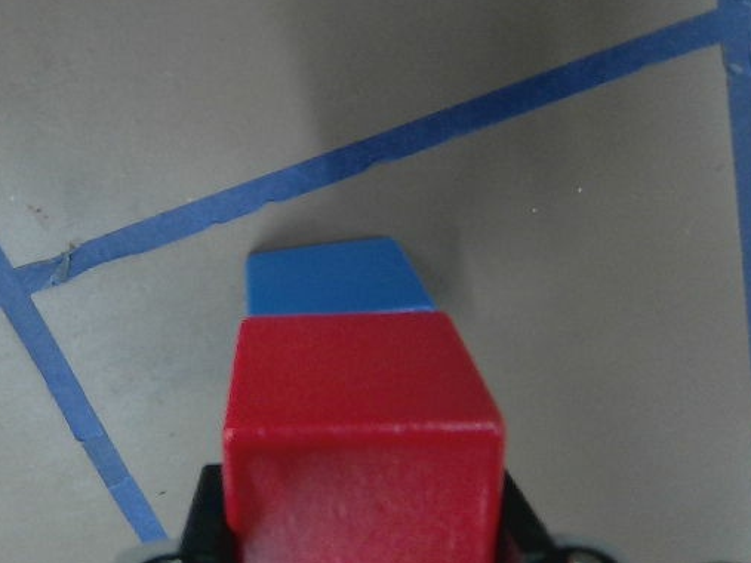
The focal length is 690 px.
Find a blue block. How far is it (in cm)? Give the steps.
Pixel: (335, 279)
Opposite edges: (246, 281), (416, 274)
Size in the image = √((416 − 246)² + (281 − 274)²) = 170 px
True size ≈ 4.9 cm
Distance = focal length × true size ÷ size in the image = 690 × 4.9 ÷ 170 = 19.9 cm
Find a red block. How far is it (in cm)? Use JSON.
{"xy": [357, 461], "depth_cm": 11.8}
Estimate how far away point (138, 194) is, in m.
0.208
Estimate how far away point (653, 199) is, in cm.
22.4
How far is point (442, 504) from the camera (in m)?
0.121
